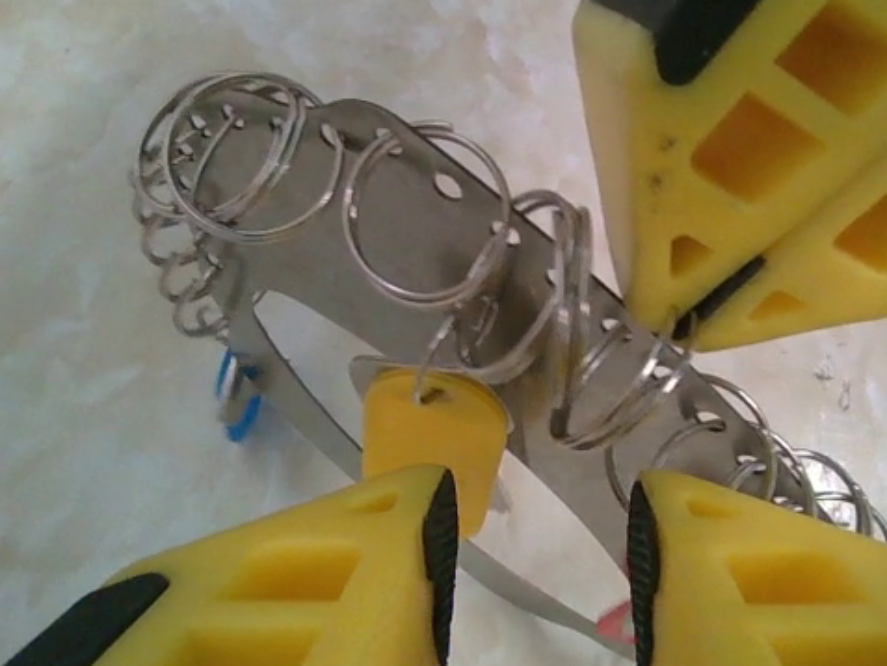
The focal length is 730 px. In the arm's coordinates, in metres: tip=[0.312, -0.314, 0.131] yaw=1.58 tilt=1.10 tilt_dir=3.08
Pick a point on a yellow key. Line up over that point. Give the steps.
Yellow key: at (436, 428)
Where the gripper would land: (487, 640)
Gap right in the image: about -0.015 m
Gap up in the image: about 0.015 m
Image right, in the arm's axes = (cos(yaw), sin(yaw)) = (cos(1.58), sin(1.58)) = (-0.009, 1.000)
Image up, in the arm's axes = (-sin(yaw), cos(yaw)) = (-1.000, -0.009)
Move = gap right * image right + gap up * image up = -0.015 * (-0.009, 1.000) + 0.015 * (-1.000, -0.009) = (-0.015, -0.015) m
Target = tip + move = (0.312, -0.314) + (-0.015, -0.015) = (0.297, -0.329) m
Length of the move = sqrt((-0.015)^2 + (-0.015)^2) = 0.021 m
Lined up before the move (within 0.02 m)? 0.021 >= 0.02, so no
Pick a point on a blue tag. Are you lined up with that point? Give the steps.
Blue tag: at (237, 397)
Where the gripper would land: (487, 640)
Gap right in the image: about -0.075 m
Gap up in the image: about 0.061 m
Image right, in the arm's axes = (cos(yaw), sin(yaw)) = (cos(1.58), sin(1.58)) = (-0.009, 1.000)
Image up, in the arm's axes = (-sin(yaw), cos(yaw)) = (-1.000, -0.009)
Move = gap right * image right + gap up * image up = -0.075 * (-0.009, 1.000) + 0.061 * (-1.000, -0.009) = (-0.060, -0.076) m
Target = tip + move = (0.312, -0.314) + (-0.060, -0.076) = (0.252, -0.390) m
Length of the move = sqrt((-0.060)^2 + (-0.076)^2) = 0.097 m
Lined up (within 0.02 m)? 0.097 >= 0.02, so no
